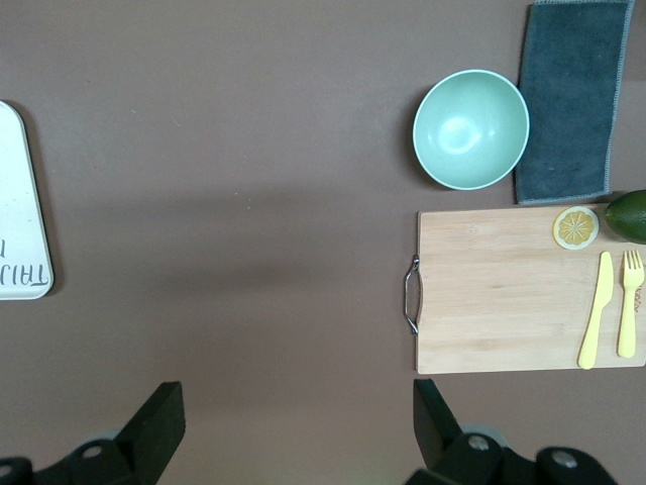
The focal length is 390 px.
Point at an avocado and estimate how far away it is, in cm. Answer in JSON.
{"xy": [627, 211], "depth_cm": 45.9}
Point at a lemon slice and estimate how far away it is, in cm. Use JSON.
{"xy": [575, 229], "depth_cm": 51.0}
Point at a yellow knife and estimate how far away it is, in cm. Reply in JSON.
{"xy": [604, 280], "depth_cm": 52.7}
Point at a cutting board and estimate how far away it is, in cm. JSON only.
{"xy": [506, 303], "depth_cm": 53.8}
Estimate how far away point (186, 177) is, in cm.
51.0
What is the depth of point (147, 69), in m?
0.480
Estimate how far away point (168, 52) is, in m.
0.475
